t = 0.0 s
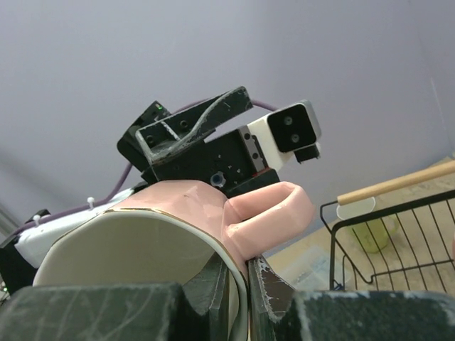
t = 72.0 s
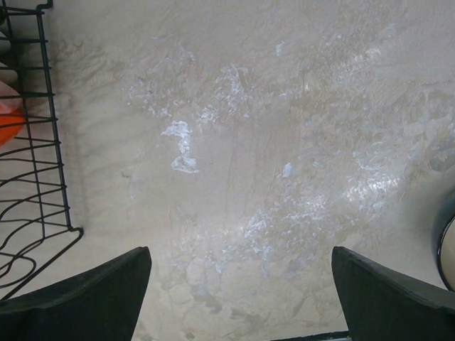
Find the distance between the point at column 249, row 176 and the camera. The depth at the point at column 249, row 176 is 33.0 cm.
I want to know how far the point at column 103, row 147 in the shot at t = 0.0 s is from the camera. The camera's distance to the point at column 103, row 147 in the shot at t = 0.0 s comes out to 71.3 cm.
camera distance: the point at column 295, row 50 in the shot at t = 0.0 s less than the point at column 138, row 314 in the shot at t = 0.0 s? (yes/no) no
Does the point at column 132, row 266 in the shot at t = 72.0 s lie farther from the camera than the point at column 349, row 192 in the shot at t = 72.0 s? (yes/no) no
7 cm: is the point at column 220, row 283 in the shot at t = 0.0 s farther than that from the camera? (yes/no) yes
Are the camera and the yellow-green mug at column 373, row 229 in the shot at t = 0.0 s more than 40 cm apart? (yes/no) yes
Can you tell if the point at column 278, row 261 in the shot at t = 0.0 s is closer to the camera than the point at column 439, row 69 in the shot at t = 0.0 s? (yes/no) no
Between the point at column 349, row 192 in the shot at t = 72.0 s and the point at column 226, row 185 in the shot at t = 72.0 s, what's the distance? The estimated distance from the point at column 226, row 185 in the shot at t = 72.0 s to the point at column 349, row 192 in the shot at t = 72.0 s is 12.9 cm.
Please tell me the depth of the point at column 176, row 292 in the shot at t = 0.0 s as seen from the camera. The camera is separated from the point at column 176, row 292 in the shot at t = 0.0 s by 4.0 cm.
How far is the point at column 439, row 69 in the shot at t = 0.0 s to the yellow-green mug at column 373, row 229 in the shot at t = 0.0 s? The actual distance between the point at column 439, row 69 in the shot at t = 0.0 s and the yellow-green mug at column 373, row 229 in the shot at t = 0.0 s is close to 39.2 cm.
